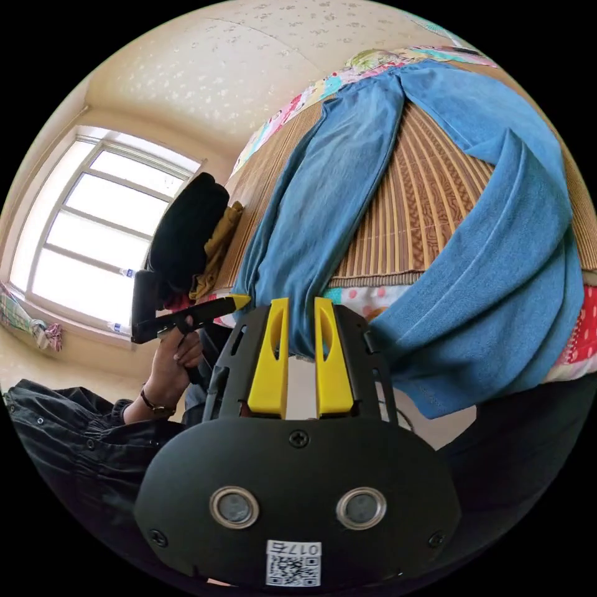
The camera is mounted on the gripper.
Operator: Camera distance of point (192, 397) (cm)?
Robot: 37.5 cm
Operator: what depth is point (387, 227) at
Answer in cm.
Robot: 15.1 cm
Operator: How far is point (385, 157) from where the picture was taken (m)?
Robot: 0.158 m
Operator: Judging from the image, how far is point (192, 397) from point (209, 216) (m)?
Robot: 0.514 m
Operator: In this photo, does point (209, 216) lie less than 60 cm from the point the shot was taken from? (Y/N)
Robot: Y
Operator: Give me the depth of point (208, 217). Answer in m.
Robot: 0.439 m
